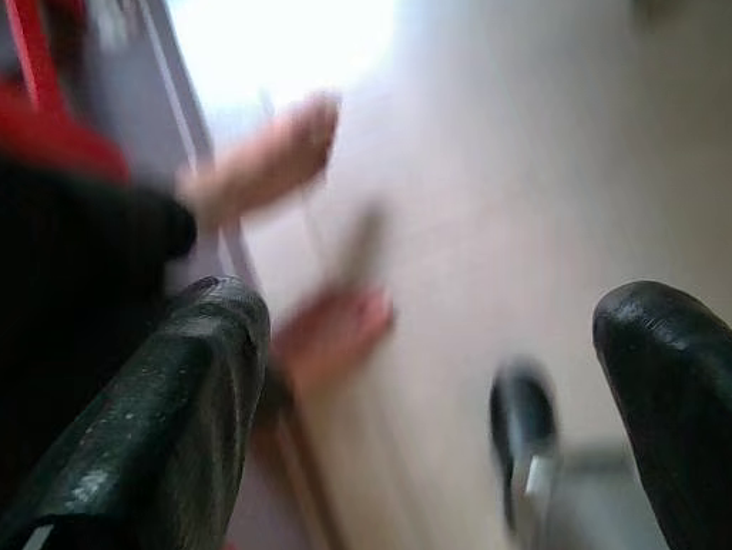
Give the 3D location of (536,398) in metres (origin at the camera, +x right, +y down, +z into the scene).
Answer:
(0.168, 0.121, 0.566)

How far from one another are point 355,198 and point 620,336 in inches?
24.83

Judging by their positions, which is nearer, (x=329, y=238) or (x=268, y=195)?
(x=268, y=195)

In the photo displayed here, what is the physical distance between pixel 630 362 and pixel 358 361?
0.597 m

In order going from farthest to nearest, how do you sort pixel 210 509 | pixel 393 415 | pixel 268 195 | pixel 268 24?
1. pixel 268 24
2. pixel 393 415
3. pixel 268 195
4. pixel 210 509

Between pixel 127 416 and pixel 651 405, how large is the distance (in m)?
0.069

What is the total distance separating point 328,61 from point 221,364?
0.722 m

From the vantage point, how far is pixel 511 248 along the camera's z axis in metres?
0.670

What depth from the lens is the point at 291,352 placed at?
27.15 inches

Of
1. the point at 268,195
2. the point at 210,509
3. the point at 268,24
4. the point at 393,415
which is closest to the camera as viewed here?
the point at 210,509

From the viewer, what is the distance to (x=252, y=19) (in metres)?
0.771

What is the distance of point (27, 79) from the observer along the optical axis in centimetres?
69.6

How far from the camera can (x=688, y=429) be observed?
2.81 inches

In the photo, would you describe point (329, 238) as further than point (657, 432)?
Yes

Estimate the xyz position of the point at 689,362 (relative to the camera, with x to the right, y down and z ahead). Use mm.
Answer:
(41, 11, 72)

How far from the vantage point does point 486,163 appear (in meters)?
0.698

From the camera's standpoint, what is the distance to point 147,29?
2.675 ft

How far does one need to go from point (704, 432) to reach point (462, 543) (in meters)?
0.627

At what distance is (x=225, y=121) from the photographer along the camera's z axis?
2.485ft

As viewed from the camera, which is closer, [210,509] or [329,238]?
[210,509]

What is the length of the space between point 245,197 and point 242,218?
0.024 meters

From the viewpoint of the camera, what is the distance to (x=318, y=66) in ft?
2.439

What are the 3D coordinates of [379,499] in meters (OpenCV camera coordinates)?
(0.015, 0.251, 0.651)
